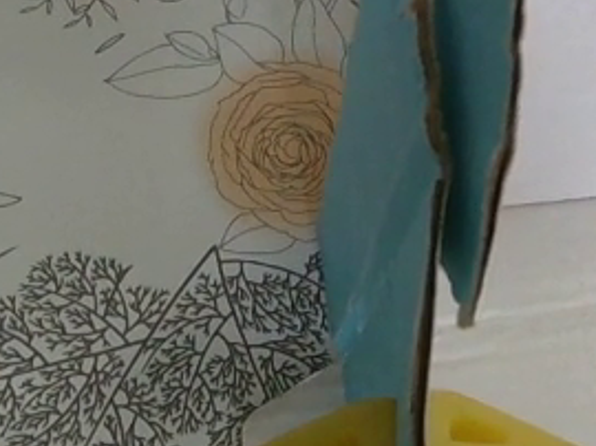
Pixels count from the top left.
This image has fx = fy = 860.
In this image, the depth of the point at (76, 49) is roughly 20 centimetres.
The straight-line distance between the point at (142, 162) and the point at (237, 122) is 2 centimetres.
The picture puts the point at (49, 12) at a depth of 20 centimetres.
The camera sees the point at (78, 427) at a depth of 18 centimetres.
